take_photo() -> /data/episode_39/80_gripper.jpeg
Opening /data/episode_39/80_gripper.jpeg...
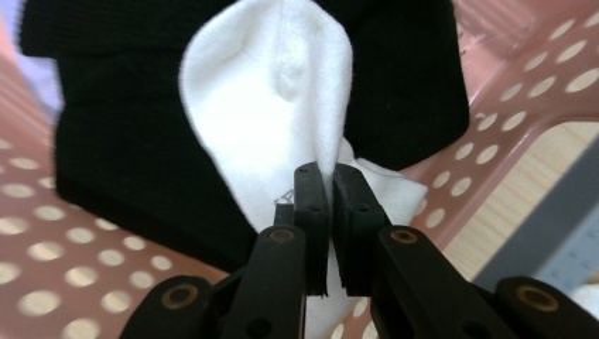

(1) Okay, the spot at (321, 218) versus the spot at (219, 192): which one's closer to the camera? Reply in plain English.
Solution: Comparing how far the spot at (321, 218) and the spot at (219, 192) are from the camera, the nearer is the spot at (321, 218).
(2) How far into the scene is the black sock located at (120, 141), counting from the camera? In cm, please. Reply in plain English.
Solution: The distance from the camera to the black sock located at (120, 141) is 12.3 cm.
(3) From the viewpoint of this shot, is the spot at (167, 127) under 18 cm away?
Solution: Yes.
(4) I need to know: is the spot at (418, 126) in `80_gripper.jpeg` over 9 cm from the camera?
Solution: Yes.
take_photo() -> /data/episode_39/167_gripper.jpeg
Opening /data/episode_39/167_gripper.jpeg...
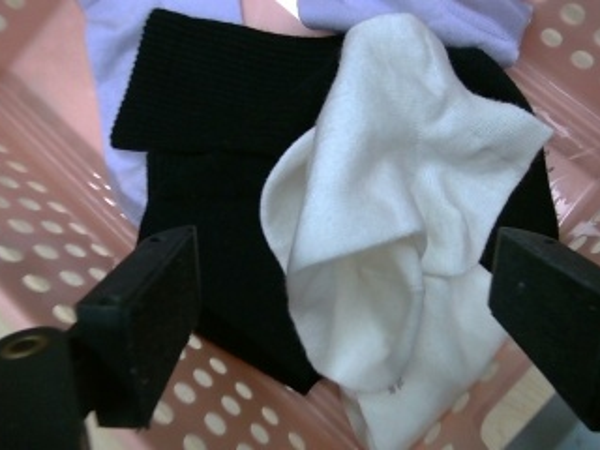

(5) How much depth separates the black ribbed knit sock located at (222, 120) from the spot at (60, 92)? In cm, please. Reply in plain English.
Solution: From the camera, the spot at (60, 92) is more distant than the black ribbed knit sock located at (222, 120) by 3.6 cm.
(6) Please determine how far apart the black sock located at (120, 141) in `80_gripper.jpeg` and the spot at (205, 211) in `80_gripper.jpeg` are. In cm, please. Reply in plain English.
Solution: A string stretched from the black sock located at (120, 141) in `80_gripper.jpeg` to the spot at (205, 211) in `80_gripper.jpeg` would measure 4.4 cm.
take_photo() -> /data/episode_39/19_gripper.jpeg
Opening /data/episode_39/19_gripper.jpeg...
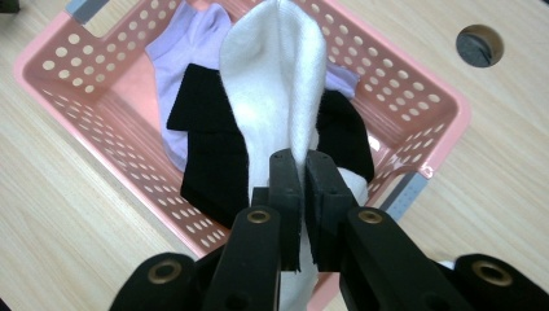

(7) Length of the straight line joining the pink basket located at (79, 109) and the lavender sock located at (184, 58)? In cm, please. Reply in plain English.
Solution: The 3D distance between the pink basket located at (79, 109) and the lavender sock located at (184, 58) comes to 11.0 cm.
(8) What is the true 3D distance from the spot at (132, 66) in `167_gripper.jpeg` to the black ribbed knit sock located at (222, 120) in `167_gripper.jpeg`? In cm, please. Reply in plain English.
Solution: The spot at (132, 66) in `167_gripper.jpeg` and the black ribbed knit sock located at (222, 120) in `167_gripper.jpeg` are 6.4 cm apart.
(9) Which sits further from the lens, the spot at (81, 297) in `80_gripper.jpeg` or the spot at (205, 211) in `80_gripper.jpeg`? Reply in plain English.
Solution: Comparing the spot at (81, 297) in `80_gripper.jpeg` and the spot at (205, 211) in `80_gripper.jpeg`, the more distant object is the spot at (205, 211) in `80_gripper.jpeg`.
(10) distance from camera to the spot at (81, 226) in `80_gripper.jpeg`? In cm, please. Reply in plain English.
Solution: The spot at (81, 226) in `80_gripper.jpeg` appears at a camera distance of 12.5 cm.
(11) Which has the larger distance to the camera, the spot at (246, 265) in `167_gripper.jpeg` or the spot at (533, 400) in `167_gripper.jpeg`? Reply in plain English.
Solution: Of the spot at (246, 265) in `167_gripper.jpeg` and the spot at (533, 400) in `167_gripper.jpeg`, the camera is farther from the spot at (246, 265) in `167_gripper.jpeg`.
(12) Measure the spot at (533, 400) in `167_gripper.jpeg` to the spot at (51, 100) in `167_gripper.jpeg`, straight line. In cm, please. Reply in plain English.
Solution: In the real scene, the spot at (533, 400) in `167_gripper.jpeg` and the spot at (51, 100) in `167_gripper.jpeg` are separated by 25.3 cm, point to point.
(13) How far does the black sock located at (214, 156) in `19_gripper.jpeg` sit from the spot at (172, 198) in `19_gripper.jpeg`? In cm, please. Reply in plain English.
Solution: Straight-line distance, the spot at (172, 198) in `19_gripper.jpeg` to the black sock located at (214, 156) in `19_gripper.jpeg`: 5.1 cm.
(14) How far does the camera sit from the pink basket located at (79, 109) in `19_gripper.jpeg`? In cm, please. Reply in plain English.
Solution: From the lens, the pink basket located at (79, 109) in `19_gripper.jpeg` is about 25.2 cm away.
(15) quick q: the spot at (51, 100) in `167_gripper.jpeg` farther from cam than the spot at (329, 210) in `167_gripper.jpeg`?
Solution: Yes.
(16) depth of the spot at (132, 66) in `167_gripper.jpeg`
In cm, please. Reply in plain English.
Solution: The image puts the spot at (132, 66) in `167_gripper.jpeg` at a depth of 20.5 cm.
